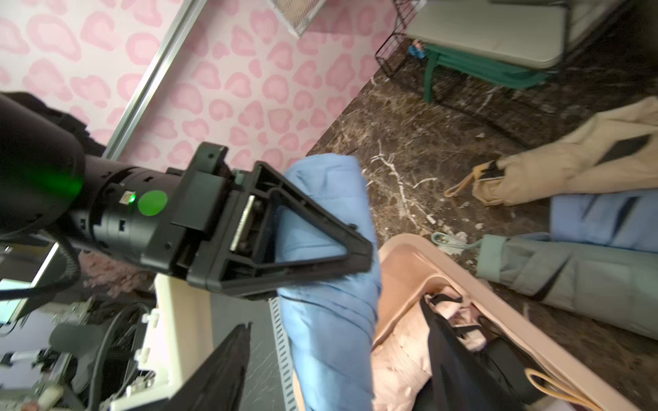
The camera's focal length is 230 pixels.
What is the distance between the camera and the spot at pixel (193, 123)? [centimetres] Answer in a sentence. The spot at pixel (193, 123) sits 61.2 centimeters from the camera.
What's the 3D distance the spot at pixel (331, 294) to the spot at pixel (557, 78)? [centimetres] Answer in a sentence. The Euclidean distance from the spot at pixel (331, 294) to the spot at pixel (557, 78) measures 45.2 centimeters.
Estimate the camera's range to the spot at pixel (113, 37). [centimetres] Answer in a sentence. The spot at pixel (113, 37) sits 46.9 centimeters from the camera.
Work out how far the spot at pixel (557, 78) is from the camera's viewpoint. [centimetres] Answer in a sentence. The spot at pixel (557, 78) sits 33.3 centimeters from the camera.
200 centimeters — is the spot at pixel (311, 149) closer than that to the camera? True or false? True.
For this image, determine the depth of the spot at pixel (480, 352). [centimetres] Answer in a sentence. In this image, the depth of the spot at pixel (480, 352) is roughly 25.7 centimeters.
